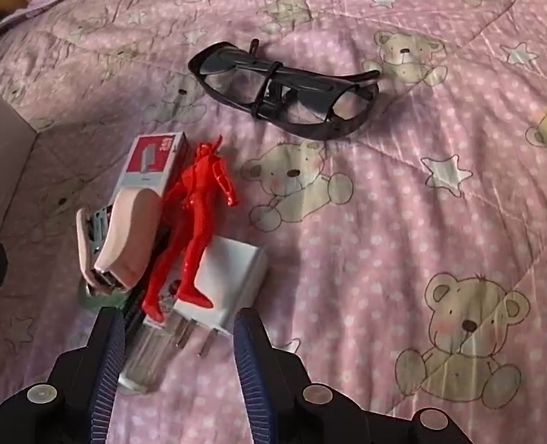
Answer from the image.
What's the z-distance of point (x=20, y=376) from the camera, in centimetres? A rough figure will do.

Approximately 20 centimetres.

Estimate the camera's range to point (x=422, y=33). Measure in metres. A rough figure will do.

Close to 0.26 metres.

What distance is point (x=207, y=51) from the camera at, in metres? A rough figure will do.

The depth is 0.28 metres.

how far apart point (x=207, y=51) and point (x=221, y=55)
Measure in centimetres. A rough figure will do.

roughly 2 centimetres

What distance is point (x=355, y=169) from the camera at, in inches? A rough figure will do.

Its depth is about 9 inches.

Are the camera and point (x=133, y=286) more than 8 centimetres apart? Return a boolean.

True

